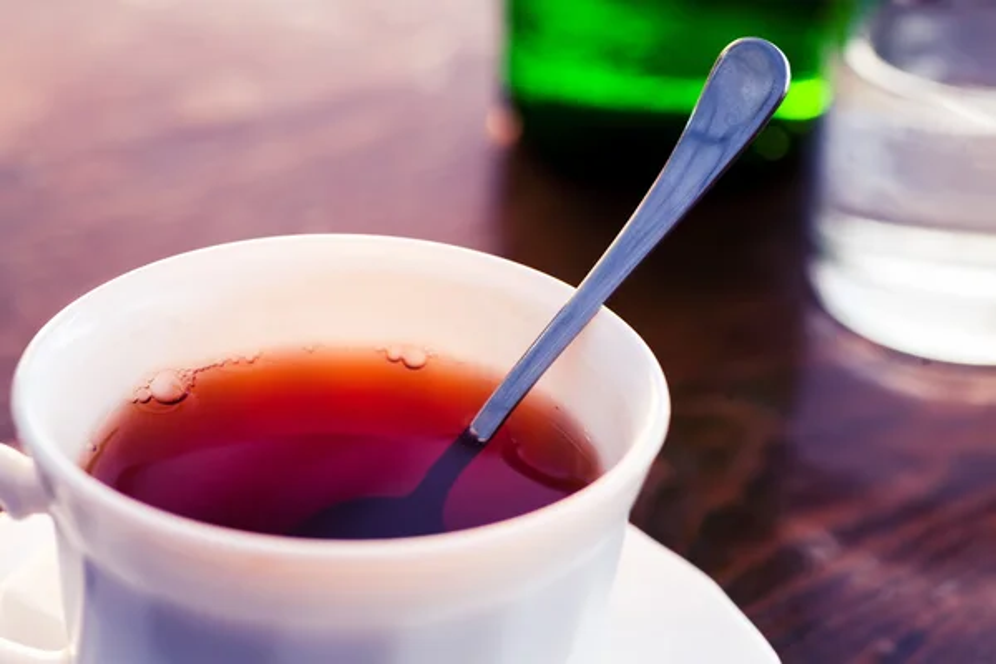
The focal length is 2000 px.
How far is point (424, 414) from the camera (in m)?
0.31
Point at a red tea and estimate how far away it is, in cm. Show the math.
Pixel: (329, 439)
Endpoints: (100, 439), (593, 454)
Size in pixels = sqrt((593 - 100)**2 + (454 - 439)**2) = 493 px
Real size ~ 7.4 cm
Depth = focal length * real size / size in pixels = 2000 * 7.4 / 493 = 30.0 cm
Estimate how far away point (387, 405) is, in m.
0.32
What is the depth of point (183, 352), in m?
0.30
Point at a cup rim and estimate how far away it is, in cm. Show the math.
Pixel: (331, 548)
Endpoints: (22, 439), (659, 444)
Size in pixels = sqrt((659 - 22)**2 + (444 - 439)**2) = 637 px
Real size ~ 7.7 cm
Depth = focal length * real size / size in pixels = 2000 * 7.7 / 637 = 24.2 cm
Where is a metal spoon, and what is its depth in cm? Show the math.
Pixel: (653, 218)
Endpoints: (374, 537), (782, 58)
Size in pixels = sqrt((782 - 374)**2 + (537 - 58)**2) = 629 px
Real size ~ 9.0 cm
Depth = focal length * real size / size in pixels = 2000 * 9.0 / 629 = 28.6 cm
